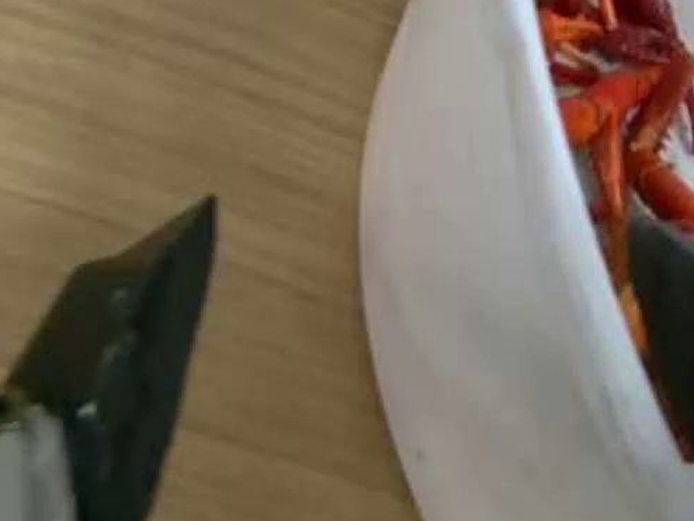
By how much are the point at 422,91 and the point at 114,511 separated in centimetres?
8.8

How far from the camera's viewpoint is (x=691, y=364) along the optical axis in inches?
4.58

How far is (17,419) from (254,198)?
100mm

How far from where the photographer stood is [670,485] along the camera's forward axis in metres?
0.094

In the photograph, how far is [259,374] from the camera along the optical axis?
6.66 inches

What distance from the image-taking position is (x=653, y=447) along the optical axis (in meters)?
0.093

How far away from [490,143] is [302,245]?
0.078 m

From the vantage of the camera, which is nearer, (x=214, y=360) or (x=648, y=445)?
(x=648, y=445)

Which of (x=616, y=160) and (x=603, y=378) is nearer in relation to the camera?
(x=603, y=378)

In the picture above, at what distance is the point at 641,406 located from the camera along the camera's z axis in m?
0.094

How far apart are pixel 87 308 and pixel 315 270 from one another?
0.086 m

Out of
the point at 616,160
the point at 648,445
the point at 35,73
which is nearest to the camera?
the point at 648,445

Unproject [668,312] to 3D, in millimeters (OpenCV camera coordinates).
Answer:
(59, 7, 124)

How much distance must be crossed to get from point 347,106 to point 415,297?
0.218ft

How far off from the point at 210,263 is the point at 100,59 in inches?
2.58

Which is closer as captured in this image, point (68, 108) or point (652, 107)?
point (68, 108)

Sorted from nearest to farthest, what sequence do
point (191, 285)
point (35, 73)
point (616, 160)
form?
point (191, 285) < point (35, 73) < point (616, 160)

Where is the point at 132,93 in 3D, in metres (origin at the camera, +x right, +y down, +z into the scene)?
(-0.054, -0.032, 0.174)

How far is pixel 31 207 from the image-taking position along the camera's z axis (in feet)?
0.513

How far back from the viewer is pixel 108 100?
6.72 inches

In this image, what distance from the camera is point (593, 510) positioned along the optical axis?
0.114 metres

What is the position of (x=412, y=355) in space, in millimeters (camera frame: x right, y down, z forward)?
(15, 16, 157)

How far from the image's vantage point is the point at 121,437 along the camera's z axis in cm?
9.4
